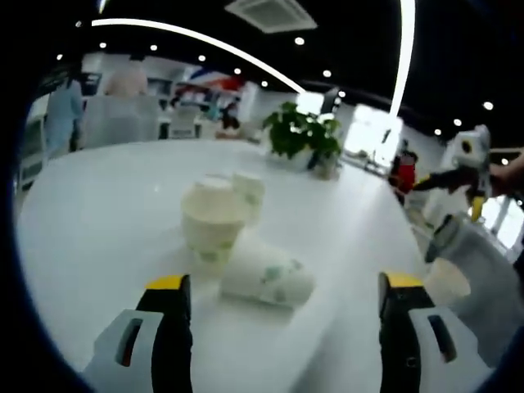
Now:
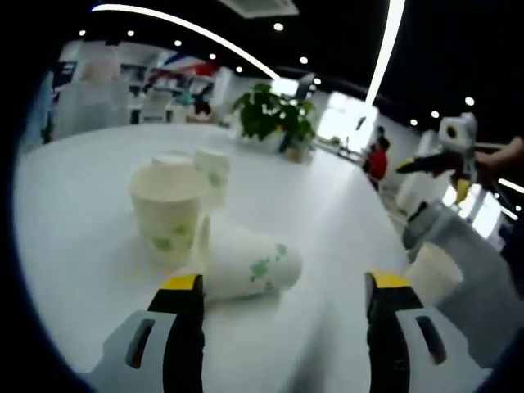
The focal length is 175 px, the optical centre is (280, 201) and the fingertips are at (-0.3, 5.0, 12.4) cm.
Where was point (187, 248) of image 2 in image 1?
[226, 260]
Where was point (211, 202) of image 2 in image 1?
[247, 220]
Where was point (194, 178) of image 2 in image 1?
[235, 202]
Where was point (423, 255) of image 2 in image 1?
[434, 271]
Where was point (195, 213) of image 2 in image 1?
[237, 232]
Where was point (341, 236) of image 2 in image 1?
[364, 252]
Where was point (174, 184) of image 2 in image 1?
[218, 207]
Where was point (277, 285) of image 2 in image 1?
[290, 300]
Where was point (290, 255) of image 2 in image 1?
[303, 272]
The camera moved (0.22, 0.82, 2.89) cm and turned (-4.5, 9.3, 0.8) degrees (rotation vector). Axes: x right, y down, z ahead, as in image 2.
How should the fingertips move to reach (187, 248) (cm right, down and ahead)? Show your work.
Same point in image 1: (226, 260)
Lens distortion: too large to triangulate
Depth ≈ 14.5 cm
Right of the camera ≈ -8.8 cm
Down from the camera ≈ 4.4 cm
Offset = (right, down, depth) − fingertips = (-8.8, 4.4, 14.5) − (-0.3, 5.0, 12.4) = (-8.5, -0.6, 2.1) cm
Between the fingers? no
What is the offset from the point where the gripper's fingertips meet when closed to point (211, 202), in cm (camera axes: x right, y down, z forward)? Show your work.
Same point in image 1: (247, 220)
Lens distortion: small
Without the rotation = (247, 220) rotated by (4.5, -9.3, -0.8) degrees = (217, 207)
Disparity in x = 217 − 211 = 6 px, too small to triangulate
Depth ≈ 25.4 cm
Right of the camera ≈ -10.6 cm
Down from the camera ≈ 0.2 cm
Offset = (right, down, depth) − fingertips = (-10.6, 0.2, 25.4) − (-0.3, 5.0, 12.4) = (-10.3, -4.8, 13.0) cm
Between the fingers? no
